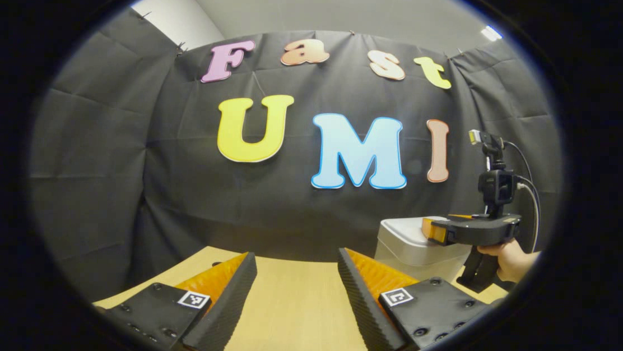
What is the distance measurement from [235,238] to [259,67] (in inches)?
37.73

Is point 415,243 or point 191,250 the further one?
point 191,250

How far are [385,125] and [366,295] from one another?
2.470 ft

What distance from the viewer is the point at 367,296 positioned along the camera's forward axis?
7.3cm

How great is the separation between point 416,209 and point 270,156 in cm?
67.9

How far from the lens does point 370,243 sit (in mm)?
685

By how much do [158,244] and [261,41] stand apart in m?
1.495

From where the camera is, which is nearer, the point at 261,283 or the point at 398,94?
the point at 261,283

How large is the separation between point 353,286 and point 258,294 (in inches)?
20.43

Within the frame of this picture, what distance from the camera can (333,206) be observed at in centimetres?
70.1

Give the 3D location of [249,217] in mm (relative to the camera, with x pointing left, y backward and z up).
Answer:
(259, -700, -203)

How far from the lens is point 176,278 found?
1.247 feet

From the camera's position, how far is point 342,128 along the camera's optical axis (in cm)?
70.4

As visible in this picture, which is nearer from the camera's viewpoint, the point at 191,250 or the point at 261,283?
the point at 261,283

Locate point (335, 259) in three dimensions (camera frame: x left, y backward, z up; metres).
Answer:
(-0.113, -0.709, -0.421)

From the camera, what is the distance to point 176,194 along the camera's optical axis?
69.2cm

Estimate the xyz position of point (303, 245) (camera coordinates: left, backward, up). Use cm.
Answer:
(2.9, -70.7, -33.5)

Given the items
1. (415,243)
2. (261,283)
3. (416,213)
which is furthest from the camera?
(416,213)

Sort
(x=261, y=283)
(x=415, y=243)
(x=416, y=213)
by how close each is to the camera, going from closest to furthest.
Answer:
(x=415, y=243) < (x=261, y=283) < (x=416, y=213)

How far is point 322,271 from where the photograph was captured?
634 millimetres

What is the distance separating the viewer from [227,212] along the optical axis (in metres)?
0.698

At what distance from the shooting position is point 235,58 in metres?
0.744

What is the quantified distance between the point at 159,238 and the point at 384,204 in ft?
3.892
